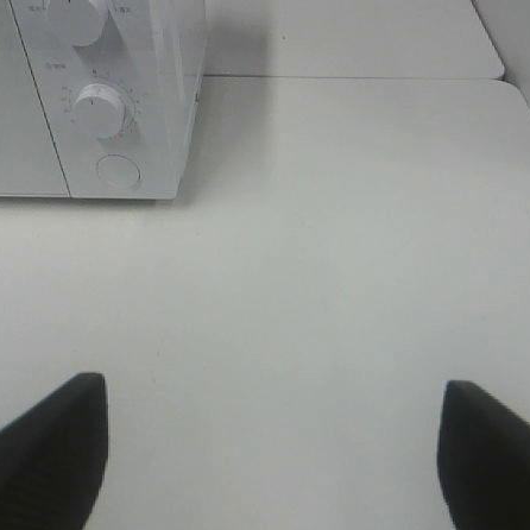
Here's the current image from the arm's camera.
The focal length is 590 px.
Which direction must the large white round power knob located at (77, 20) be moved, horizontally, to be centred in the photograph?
right
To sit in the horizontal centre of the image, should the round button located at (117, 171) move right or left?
right
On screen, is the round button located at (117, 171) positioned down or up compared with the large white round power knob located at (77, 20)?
down
